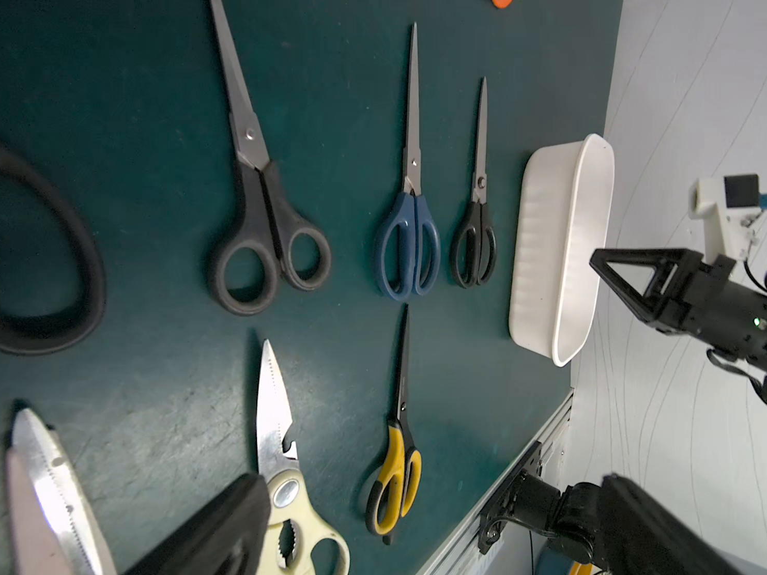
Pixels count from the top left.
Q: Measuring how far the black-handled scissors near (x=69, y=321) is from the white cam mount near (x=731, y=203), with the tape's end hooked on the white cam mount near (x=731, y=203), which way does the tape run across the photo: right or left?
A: Left
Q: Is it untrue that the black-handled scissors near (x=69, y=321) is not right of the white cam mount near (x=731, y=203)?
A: No
